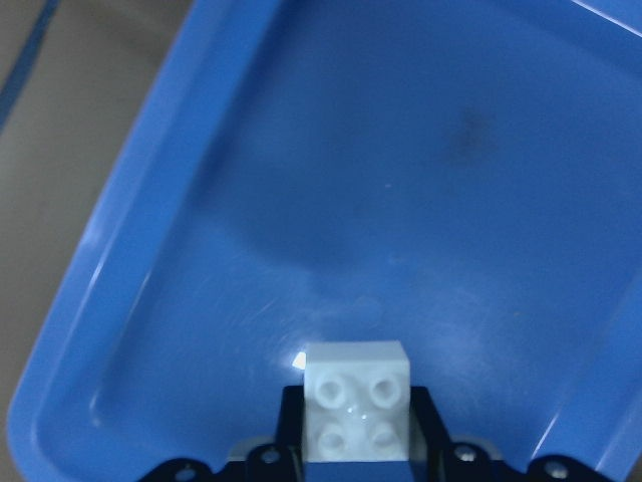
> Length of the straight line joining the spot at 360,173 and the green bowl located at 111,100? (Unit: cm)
I don't see the green bowl anywhere in the frame.
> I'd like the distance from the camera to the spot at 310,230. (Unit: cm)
About 21.3 centimeters from the camera.
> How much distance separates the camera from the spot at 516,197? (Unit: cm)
Roughly 20.9 centimeters from the viewpoint.
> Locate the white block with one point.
355,401
